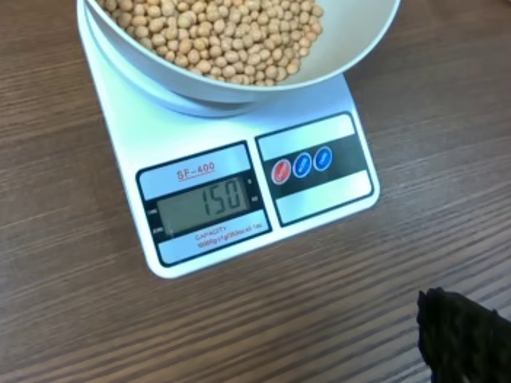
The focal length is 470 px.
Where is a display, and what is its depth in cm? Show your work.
Position in the image: (200, 207)
Opposite edges: (162, 219), (245, 191)
Span in the image = sqrt((245 - 162)**2 + (219 - 191)**2) = 88 px
Actual span ~ 5.0 cm
Depth = focal length * actual span / span in the image = 470 * 5.0 / 88 = 26.7 cm
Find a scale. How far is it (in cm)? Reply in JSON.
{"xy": [245, 174], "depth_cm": 27.5}
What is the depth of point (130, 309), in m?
0.261
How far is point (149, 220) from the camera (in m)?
0.258
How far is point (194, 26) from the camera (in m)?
0.242
